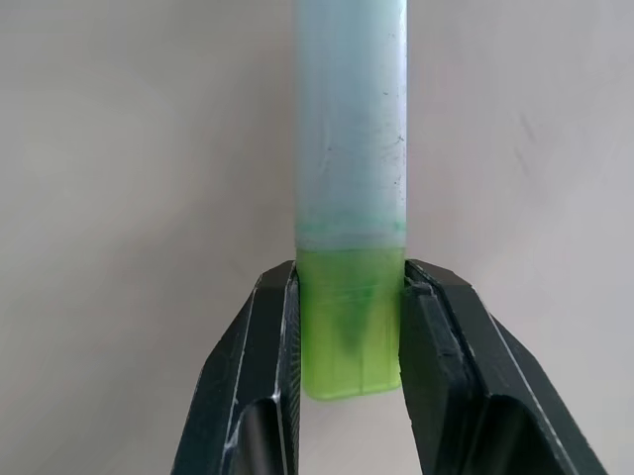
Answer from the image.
Q: Tell me how far into the scene the spot at pixel (375, 141) sits, measured from the camera.
[A] 8.2 centimeters [B] 22.8 centimeters [C] 4.9 centimeters [D] 13.7 centimeters
A: A
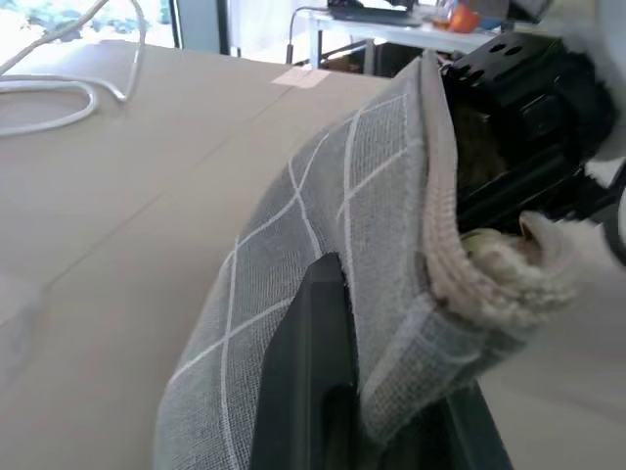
Q: Tell me how far into the scene the spot at pixel (289, 326) sits, measured from the camera.
[A] 7.0 centimeters [B] 4.7 centimeters
A: A
